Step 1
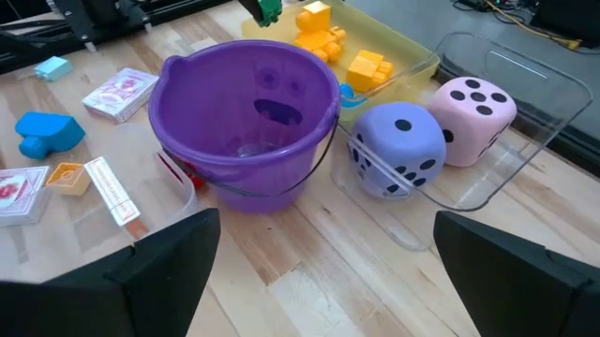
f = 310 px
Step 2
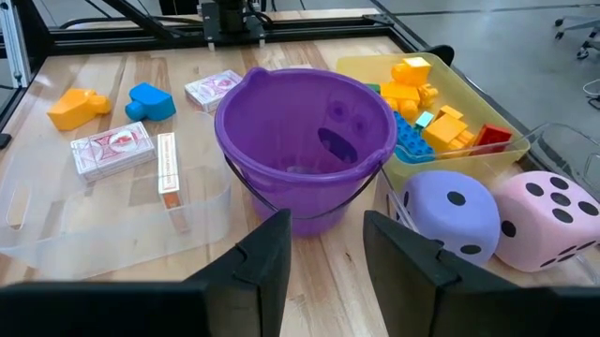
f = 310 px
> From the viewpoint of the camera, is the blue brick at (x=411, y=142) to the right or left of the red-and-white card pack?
Right
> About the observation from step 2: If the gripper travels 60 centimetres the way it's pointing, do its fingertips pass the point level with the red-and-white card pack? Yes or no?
Yes
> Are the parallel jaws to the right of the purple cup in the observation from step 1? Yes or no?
Yes
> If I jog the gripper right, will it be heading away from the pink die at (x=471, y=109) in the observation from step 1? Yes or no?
No
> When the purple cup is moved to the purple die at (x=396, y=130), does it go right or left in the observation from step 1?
Right
